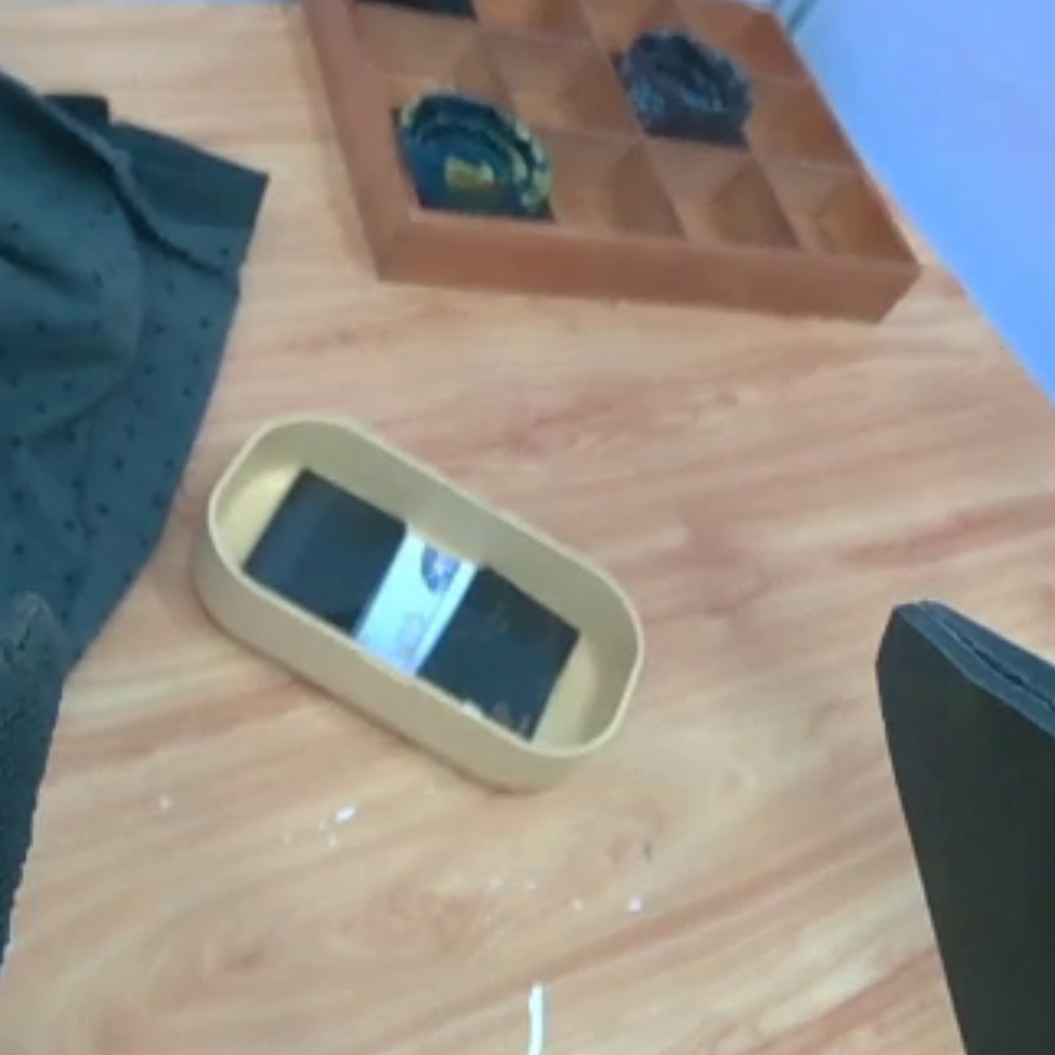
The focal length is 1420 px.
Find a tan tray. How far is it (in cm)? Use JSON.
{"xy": [321, 445], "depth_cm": 62.5}
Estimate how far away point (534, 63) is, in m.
0.881
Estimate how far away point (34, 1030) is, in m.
0.461
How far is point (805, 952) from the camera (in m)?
0.592
